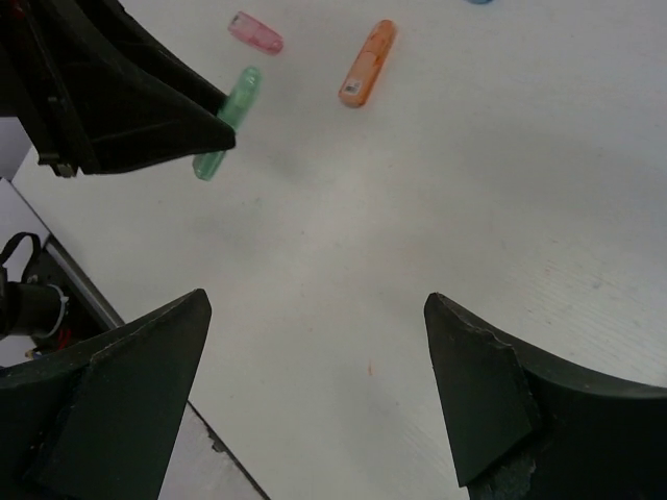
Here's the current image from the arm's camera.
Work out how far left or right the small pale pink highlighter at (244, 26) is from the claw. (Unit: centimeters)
Should be 9.6cm to the left.
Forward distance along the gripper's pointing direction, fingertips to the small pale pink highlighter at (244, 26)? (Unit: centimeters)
Roughly 40.2cm ahead of the tips.
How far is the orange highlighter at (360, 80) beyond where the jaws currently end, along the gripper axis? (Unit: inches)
10.9in or so.
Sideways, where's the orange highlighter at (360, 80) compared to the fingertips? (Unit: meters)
Around 0.028m to the right.
